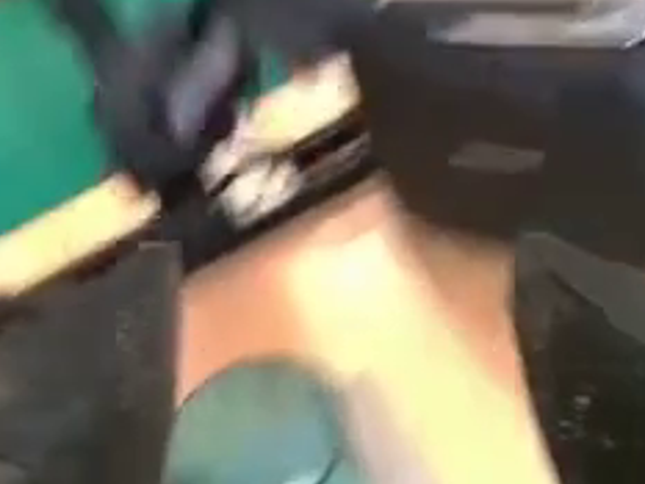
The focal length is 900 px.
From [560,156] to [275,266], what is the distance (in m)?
0.267

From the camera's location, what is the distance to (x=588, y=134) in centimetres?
53.0

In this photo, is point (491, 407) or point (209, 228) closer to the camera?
point (491, 407)

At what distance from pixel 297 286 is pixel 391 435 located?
0.166m

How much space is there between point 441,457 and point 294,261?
224 millimetres

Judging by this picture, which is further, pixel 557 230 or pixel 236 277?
pixel 236 277

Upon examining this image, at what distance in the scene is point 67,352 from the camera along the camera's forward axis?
2.96 inches

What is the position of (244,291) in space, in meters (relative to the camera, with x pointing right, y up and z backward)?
(-0.063, -0.038, -0.727)

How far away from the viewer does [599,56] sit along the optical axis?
0.496 metres

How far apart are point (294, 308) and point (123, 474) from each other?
1.999 ft

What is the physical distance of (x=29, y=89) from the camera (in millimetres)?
1925

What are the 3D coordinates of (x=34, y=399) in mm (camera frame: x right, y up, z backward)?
(-22, -12, -67)

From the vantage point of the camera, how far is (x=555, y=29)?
0.517 m

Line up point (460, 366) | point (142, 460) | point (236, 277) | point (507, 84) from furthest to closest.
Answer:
point (236, 277) → point (460, 366) → point (507, 84) → point (142, 460)

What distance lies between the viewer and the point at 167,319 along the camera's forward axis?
0.348ft

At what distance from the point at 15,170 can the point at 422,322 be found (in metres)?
1.592

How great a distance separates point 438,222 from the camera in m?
0.674

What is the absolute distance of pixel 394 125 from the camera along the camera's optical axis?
0.620 m

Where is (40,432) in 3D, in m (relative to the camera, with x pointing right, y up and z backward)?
(-0.020, -0.013, -0.063)

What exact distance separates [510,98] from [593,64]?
2.23 inches

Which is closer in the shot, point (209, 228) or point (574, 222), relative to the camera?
point (574, 222)

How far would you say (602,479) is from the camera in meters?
0.091

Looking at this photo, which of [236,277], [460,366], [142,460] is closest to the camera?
[142,460]
